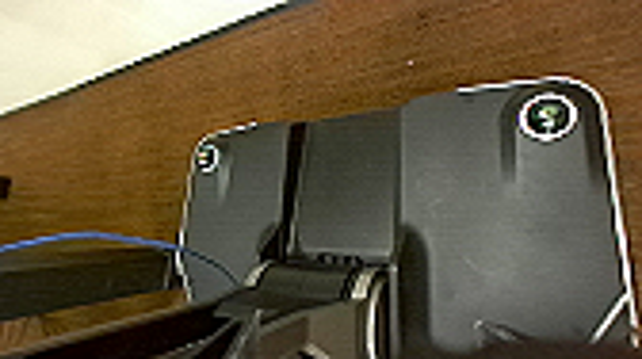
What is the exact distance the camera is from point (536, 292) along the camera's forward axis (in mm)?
381

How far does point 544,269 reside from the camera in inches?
15.03

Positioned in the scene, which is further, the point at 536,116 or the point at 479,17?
the point at 479,17

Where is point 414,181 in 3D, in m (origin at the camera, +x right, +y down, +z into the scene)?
(0.125, 0.003, 0.461)

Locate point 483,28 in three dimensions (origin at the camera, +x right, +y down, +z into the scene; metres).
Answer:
(0.336, -0.312, 0.714)

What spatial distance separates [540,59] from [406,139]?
390 millimetres

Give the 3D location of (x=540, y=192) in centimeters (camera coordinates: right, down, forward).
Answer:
(25.2, 1.6, 39.6)

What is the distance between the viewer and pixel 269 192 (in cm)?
57.8

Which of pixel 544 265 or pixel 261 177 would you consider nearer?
pixel 544 265

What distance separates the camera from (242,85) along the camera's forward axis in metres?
0.998

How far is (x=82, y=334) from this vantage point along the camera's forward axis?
0.670 feet

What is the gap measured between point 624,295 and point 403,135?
0.294 metres

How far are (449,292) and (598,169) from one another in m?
0.210

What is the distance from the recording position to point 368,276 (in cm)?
39.0

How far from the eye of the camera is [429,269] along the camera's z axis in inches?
16.75

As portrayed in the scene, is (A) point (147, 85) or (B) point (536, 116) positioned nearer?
(B) point (536, 116)

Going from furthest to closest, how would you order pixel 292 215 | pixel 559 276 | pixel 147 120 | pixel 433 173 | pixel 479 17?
pixel 147 120
pixel 479 17
pixel 292 215
pixel 433 173
pixel 559 276

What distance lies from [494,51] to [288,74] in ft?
1.605

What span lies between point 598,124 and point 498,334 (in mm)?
253

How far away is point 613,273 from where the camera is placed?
0.354 m

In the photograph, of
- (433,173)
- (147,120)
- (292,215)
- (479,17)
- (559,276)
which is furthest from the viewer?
(147,120)

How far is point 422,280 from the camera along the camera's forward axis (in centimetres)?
42.6

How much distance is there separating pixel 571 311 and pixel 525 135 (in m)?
0.198
